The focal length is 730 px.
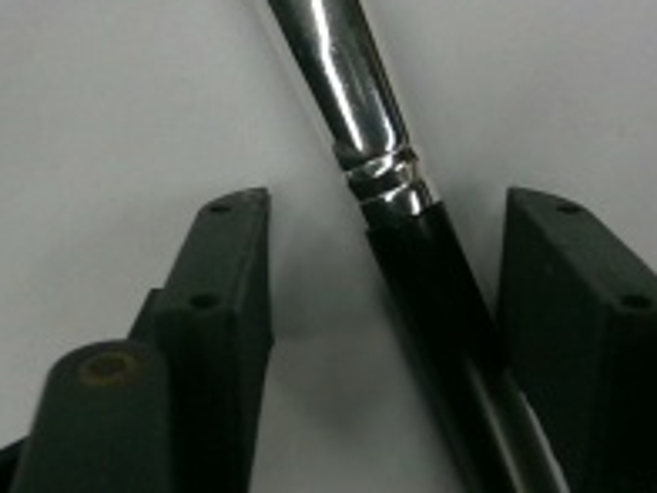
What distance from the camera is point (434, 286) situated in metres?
0.09

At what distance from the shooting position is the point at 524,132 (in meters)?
0.11

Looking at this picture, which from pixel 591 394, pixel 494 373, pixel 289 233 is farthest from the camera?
pixel 289 233

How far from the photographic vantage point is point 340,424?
120 mm

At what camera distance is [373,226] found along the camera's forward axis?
3.68 inches

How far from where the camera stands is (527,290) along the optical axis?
88 mm

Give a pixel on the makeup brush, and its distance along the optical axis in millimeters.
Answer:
[356, 115], 90 millimeters

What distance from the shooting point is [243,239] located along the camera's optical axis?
0.08 m

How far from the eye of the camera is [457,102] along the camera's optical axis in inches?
4.41

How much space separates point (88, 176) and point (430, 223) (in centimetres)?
5.4

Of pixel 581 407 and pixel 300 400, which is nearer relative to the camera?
pixel 581 407

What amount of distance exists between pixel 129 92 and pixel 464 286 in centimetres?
5.8

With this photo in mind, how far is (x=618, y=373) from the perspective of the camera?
71mm

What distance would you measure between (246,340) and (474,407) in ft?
0.11

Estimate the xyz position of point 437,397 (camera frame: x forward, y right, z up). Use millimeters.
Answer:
(95, 14, -19)

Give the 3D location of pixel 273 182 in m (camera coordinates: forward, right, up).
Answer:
(0.113, -0.009, 0.010)

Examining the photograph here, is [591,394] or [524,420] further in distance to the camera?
[524,420]

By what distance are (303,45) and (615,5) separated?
5.3 centimetres
